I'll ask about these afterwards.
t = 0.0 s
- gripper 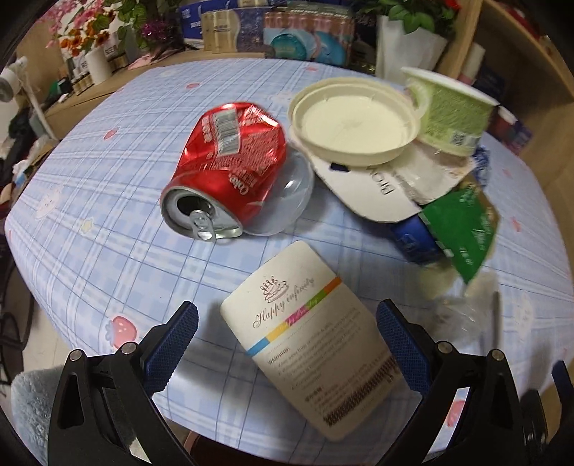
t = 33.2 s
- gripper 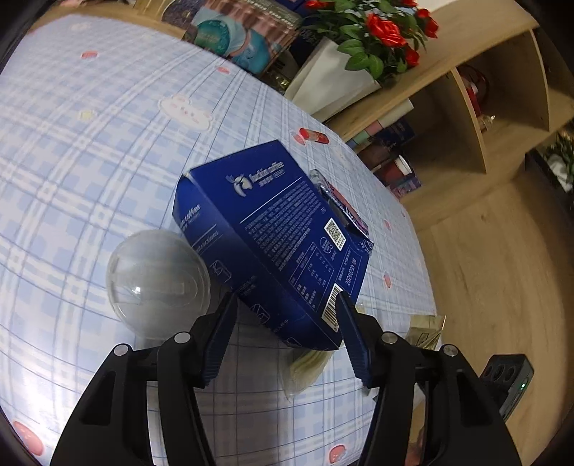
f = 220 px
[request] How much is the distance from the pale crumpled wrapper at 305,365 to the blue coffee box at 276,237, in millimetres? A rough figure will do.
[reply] roughly 101 mm
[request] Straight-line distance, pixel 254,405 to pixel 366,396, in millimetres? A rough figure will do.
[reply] roughly 152 mm
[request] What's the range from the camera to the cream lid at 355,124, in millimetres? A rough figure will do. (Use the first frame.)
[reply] roughly 139 mm
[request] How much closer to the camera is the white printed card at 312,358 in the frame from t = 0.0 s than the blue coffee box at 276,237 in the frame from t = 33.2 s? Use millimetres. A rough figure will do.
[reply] 41 mm
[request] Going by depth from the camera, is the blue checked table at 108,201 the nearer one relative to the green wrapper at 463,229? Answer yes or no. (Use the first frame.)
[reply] no
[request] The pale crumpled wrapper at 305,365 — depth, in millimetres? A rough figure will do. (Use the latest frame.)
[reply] roughly 149 mm
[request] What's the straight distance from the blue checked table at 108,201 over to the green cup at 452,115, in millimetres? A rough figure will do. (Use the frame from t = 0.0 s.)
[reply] roughly 304 mm
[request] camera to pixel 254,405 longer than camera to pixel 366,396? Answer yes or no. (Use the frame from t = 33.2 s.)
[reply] no
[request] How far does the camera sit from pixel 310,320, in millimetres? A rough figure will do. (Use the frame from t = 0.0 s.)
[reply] roughly 116 mm
